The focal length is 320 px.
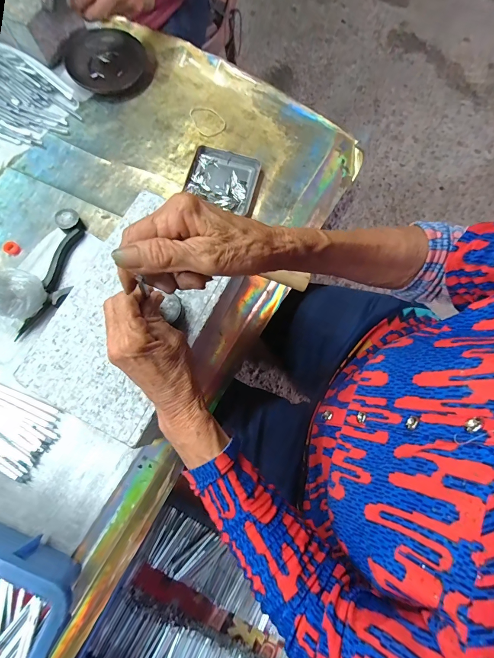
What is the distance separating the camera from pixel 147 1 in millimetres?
484

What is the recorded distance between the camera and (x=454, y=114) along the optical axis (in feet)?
3.85

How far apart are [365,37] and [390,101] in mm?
370

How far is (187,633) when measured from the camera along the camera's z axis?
1.714ft

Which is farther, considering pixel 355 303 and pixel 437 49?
pixel 437 49

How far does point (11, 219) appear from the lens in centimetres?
43.9

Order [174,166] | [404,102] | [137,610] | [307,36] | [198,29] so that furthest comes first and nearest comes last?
[307,36]
[404,102]
[198,29]
[137,610]
[174,166]

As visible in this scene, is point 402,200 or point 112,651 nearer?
point 112,651

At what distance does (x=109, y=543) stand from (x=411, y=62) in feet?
5.86

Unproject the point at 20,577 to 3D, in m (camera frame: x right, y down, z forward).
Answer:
(-0.190, 0.208, 0.267)

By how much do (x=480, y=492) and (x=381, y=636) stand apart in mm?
105

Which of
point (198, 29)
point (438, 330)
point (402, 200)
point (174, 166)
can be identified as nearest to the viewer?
point (438, 330)

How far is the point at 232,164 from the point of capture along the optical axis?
468 mm

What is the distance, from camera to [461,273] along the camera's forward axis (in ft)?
0.93

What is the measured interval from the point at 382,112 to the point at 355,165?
3.178ft

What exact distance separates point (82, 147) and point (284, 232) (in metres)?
0.41

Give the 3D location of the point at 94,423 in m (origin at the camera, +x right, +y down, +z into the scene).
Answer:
(-0.144, 0.089, 0.300)

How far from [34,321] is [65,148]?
26.8 cm

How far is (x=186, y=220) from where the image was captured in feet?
0.67

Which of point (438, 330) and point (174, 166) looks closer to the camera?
point (438, 330)

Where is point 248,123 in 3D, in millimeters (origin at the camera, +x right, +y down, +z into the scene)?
(2, -316, 490)

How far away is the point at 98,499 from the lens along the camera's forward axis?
353 mm

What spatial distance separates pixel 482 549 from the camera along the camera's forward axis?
162 mm
